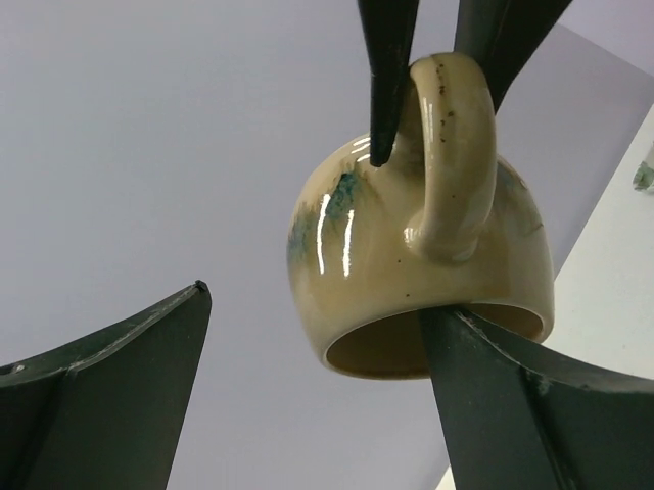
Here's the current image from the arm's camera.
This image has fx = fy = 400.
Operator: I'm trying to tell which is farther from the camera, the mug near (409,235) or pixel (429,453).
Robot: pixel (429,453)
Operator: Work out how far pixel (612,58) is from the camera's viewpoint.
Robot: 72.2 centimetres
Operator: What's the z-distance of pixel (410,355) from the camera?
Robot: 17.3 centimetres
Operator: Work out how far pixel (370,456) is from the camera's viewpoint.
Robot: 63.3 centimetres
Operator: Which one is less deep in the scene, pixel (501,453) or pixel (488,231)?
Robot: pixel (501,453)
